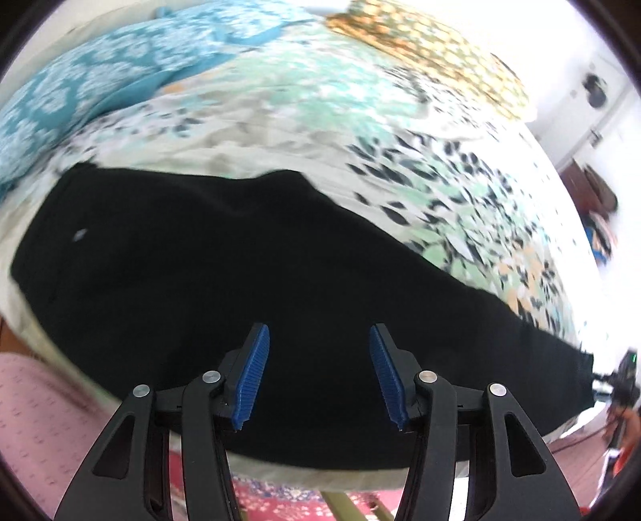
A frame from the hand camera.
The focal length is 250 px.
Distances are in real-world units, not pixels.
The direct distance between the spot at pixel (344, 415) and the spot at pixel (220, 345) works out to 109 mm.
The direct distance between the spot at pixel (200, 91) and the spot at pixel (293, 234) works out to 361 mm.
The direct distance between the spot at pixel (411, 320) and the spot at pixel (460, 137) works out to 510 mm.
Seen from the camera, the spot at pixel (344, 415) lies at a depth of 166 mm.
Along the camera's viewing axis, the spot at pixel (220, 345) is 168 mm out.
